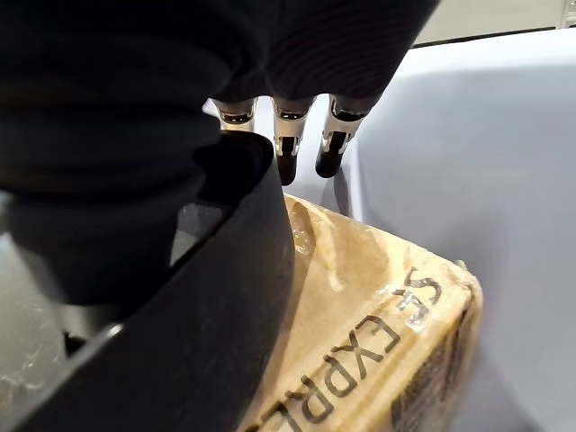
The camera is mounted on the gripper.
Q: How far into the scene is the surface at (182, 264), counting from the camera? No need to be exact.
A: 0.06 m from the camera.
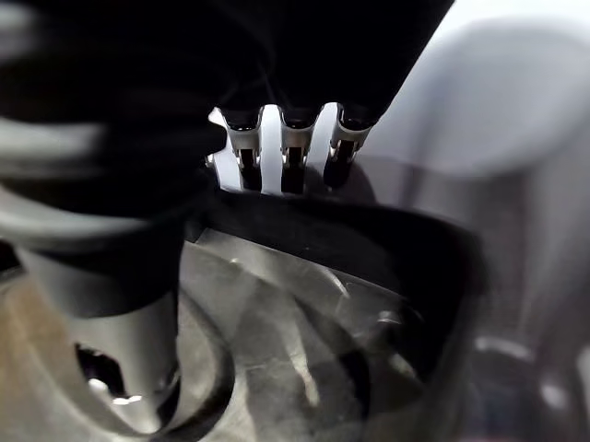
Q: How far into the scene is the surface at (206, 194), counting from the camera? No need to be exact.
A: 0.07 m from the camera.
